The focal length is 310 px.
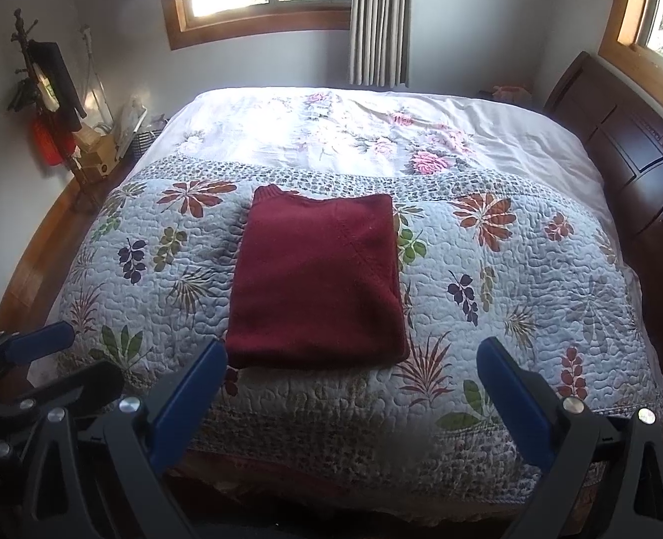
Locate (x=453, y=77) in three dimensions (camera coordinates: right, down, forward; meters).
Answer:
(1.027, -1.640, 2.087)

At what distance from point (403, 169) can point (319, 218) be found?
2.620ft

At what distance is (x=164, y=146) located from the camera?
147.9 cm

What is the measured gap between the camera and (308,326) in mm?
487

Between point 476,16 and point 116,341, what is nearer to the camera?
point 116,341

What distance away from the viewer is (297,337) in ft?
1.568

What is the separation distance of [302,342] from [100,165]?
10.819 ft

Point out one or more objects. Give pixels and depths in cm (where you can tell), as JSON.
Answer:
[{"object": "dark wooden headboard", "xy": [660, 229]}, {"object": "white sheet", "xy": [350, 129], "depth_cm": 144.6}, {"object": "bed", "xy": [500, 129], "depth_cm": 129.9}]

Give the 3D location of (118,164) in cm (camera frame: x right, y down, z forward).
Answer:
(-241.6, -113.3, 266.8)

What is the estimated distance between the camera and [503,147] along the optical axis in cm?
122.7

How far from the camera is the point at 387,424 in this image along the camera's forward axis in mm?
502

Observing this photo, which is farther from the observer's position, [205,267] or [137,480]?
[205,267]

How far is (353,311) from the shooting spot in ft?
1.623

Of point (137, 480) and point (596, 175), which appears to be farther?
point (596, 175)

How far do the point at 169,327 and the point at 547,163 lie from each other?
5.256ft

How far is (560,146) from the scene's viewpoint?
1.120m

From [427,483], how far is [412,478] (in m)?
0.042

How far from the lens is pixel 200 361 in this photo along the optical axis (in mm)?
128
